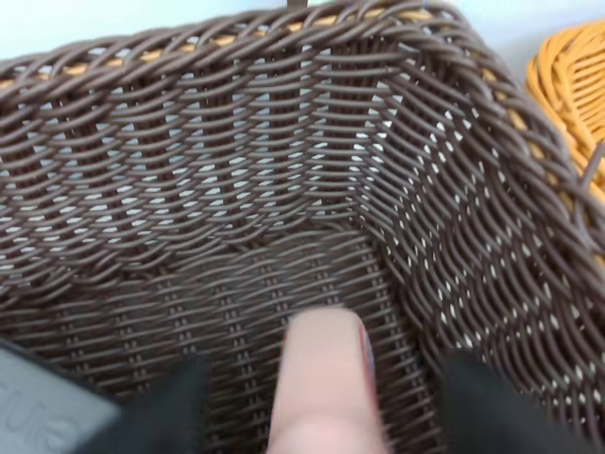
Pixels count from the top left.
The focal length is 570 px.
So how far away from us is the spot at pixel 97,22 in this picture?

around 0.272 m

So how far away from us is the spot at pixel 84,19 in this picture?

around 0.269 m

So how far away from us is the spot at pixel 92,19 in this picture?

around 0.271 m

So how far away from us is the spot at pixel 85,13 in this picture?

around 0.267 m

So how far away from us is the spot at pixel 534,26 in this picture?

around 0.338 m

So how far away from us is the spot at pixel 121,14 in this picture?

around 0.273 m

